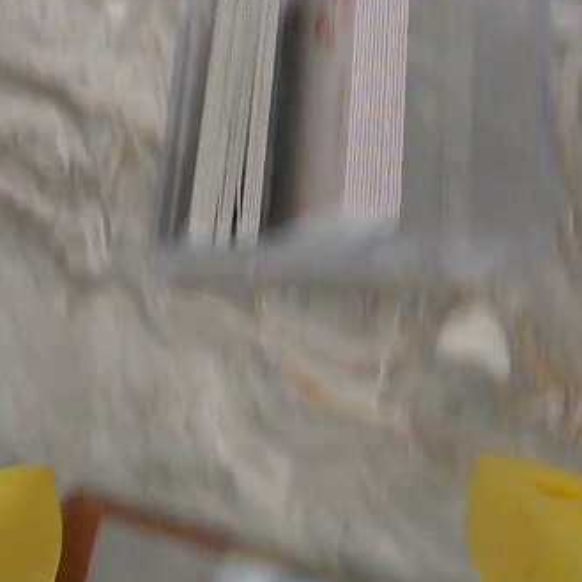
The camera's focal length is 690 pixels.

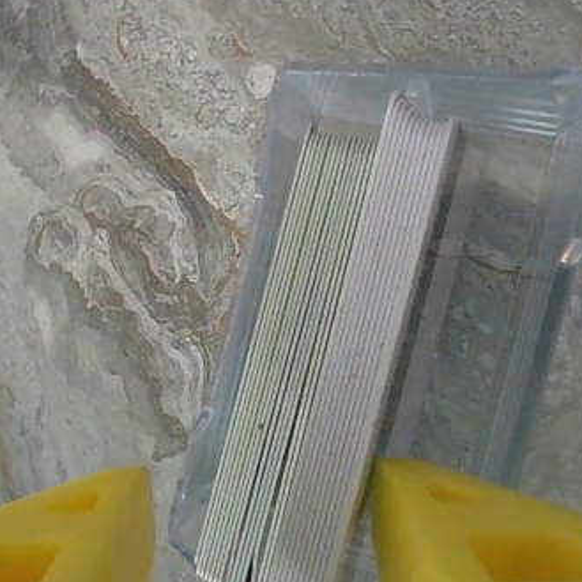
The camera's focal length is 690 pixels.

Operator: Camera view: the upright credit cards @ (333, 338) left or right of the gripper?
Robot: Right.
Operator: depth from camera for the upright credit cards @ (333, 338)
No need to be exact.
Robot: 4 inches.
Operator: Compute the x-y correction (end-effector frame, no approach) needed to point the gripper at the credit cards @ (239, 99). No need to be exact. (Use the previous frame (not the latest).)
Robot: 0 inches left; 1 inch up.
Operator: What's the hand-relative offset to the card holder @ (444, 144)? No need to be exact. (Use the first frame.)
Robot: 2 inches right; 0 inches up; 6 inches forward.
